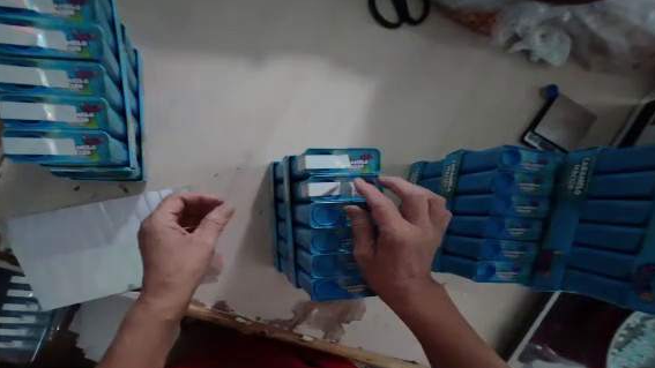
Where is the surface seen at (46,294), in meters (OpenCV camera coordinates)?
(-0.388, 0.199, 0.435)

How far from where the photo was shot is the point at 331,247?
0.372m

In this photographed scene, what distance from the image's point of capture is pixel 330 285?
373mm

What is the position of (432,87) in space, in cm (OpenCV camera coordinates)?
(16.2, -19.2, 65.1)

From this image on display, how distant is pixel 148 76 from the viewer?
1.655 ft

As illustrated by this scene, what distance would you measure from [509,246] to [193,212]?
37.4cm

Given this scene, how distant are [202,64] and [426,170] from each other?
38.0 centimetres

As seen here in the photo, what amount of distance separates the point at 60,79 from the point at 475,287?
71.8cm

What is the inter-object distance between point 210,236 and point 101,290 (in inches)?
11.35

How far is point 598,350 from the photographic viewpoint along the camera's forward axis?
647mm

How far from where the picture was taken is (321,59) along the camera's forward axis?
1.952 ft

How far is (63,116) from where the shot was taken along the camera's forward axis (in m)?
0.307

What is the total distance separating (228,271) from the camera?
1.752 ft

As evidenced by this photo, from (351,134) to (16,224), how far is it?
20.14 inches

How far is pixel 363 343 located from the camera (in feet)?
1.937

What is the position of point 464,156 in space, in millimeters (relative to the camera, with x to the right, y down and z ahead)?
(173, -40, 504)

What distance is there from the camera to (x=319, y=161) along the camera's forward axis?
37.4 cm
